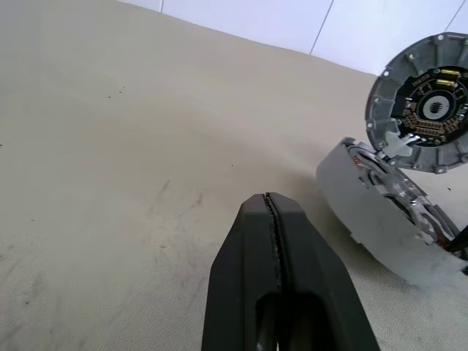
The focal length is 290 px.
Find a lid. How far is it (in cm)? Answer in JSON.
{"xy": [417, 122], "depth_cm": 17.2}
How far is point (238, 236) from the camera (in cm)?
7.0
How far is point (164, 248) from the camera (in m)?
0.129
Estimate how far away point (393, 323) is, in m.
0.133
